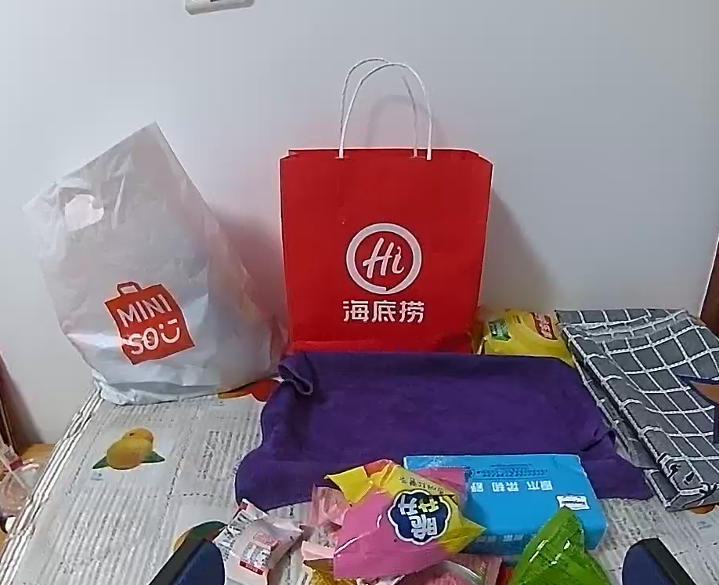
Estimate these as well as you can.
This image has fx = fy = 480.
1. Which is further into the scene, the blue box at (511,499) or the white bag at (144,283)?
the white bag
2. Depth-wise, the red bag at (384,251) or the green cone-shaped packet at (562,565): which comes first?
the green cone-shaped packet
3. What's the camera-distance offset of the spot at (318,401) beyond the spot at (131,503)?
144 millimeters
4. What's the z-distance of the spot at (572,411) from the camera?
486 millimeters
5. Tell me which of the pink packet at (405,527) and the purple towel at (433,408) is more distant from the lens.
the purple towel
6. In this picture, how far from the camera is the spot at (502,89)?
585 millimeters
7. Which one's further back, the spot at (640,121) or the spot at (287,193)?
the spot at (640,121)
